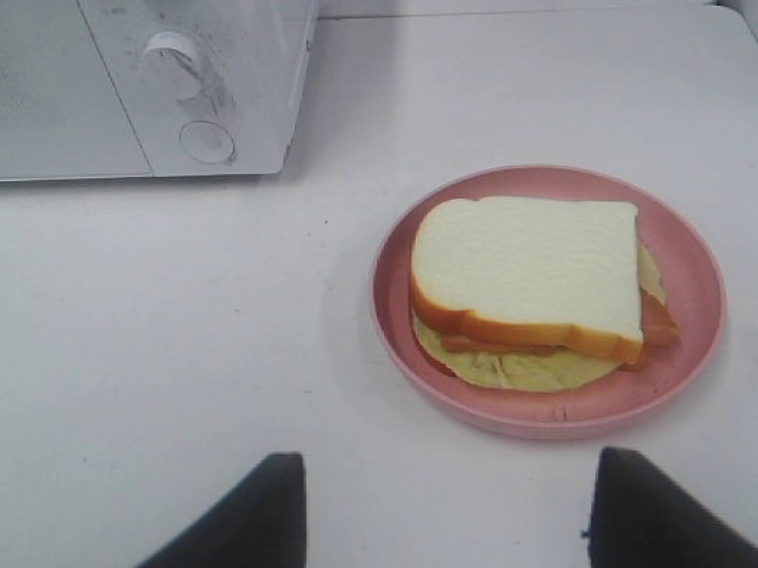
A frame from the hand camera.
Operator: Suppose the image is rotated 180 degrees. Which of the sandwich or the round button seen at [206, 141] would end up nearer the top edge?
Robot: the sandwich
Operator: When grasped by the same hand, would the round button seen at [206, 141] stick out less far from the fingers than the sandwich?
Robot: yes
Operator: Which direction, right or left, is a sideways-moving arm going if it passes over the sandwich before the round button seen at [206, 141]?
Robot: left
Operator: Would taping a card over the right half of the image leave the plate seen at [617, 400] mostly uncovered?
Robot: no
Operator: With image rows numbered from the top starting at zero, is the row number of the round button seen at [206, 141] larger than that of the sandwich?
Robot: no
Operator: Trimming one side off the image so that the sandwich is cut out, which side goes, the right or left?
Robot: right
